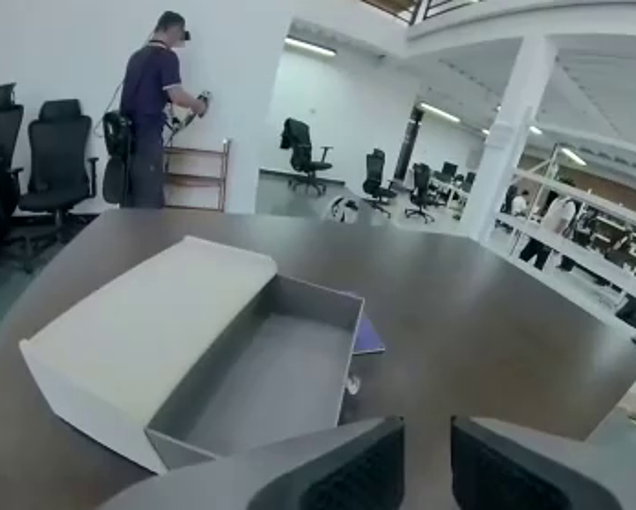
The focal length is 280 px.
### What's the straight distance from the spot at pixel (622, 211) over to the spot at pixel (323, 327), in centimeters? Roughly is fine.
195 centimeters.

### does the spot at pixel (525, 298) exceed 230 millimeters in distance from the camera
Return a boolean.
True

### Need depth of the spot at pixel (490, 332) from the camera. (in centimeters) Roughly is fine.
40 centimeters.

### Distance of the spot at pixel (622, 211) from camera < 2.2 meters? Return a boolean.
True

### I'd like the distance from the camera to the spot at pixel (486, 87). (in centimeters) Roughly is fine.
404 centimeters.

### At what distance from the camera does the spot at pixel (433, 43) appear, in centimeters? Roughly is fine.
306 centimeters.

